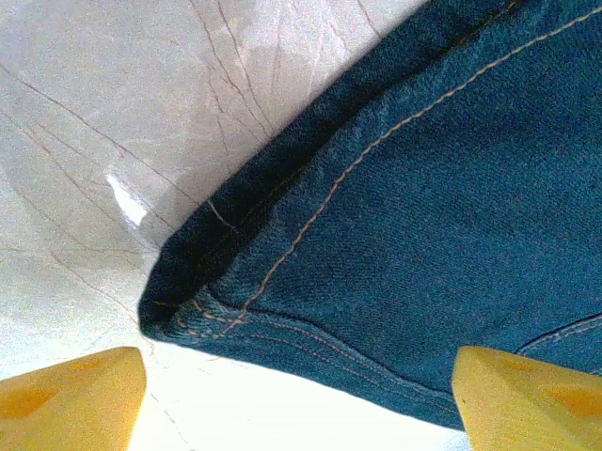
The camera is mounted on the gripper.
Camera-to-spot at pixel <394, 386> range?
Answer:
The spot at pixel <394, 386> sits 17.3 cm from the camera.
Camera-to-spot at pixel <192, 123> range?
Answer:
The spot at pixel <192, 123> sits 8.2 cm from the camera.
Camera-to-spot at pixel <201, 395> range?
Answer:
The spot at pixel <201, 395> sits 14.2 cm from the camera.
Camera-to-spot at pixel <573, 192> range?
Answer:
The spot at pixel <573, 192> sits 13.2 cm from the camera.
